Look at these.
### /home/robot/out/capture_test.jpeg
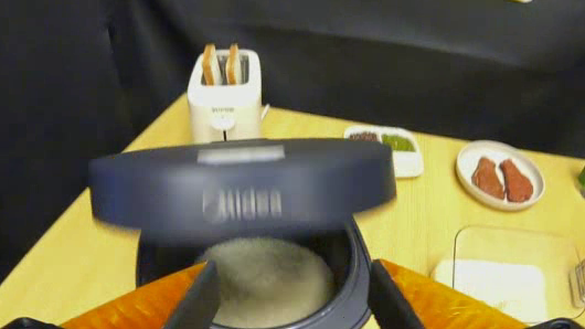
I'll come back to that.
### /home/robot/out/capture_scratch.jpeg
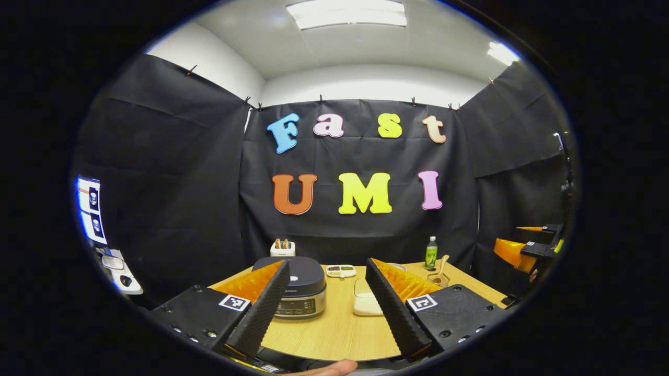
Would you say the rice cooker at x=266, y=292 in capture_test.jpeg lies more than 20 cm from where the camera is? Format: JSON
{"value": true}
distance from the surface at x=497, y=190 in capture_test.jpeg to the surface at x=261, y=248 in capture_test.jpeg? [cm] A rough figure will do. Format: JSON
{"value_cm": 48}
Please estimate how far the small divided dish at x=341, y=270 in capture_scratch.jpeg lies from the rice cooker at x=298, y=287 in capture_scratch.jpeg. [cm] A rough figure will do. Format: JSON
{"value_cm": 52}
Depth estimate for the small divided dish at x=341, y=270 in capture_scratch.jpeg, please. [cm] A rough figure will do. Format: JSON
{"value_cm": 78}
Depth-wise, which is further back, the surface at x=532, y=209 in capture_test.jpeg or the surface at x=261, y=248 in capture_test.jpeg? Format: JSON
{"value": "surface at x=532, y=209 in capture_test.jpeg"}
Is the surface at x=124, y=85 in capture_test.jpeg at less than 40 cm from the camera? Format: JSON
{"value": false}
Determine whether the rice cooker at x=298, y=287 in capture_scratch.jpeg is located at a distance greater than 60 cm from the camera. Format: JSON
{"value": false}
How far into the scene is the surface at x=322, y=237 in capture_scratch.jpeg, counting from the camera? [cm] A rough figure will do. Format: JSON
{"value_cm": 99}
